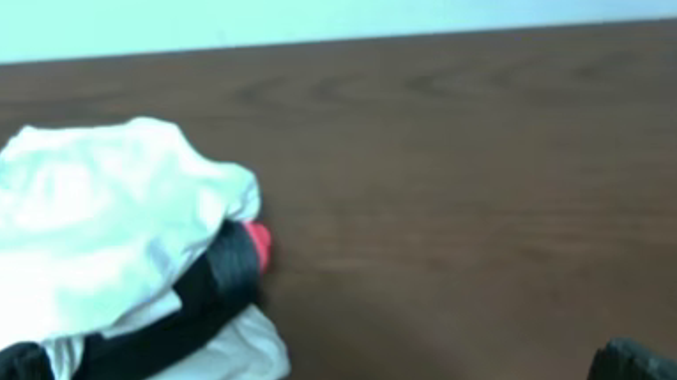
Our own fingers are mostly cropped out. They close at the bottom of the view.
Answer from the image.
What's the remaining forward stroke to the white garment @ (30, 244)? 18.9 centimeters
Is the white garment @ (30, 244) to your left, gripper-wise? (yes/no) yes
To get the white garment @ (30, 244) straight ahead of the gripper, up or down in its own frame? down
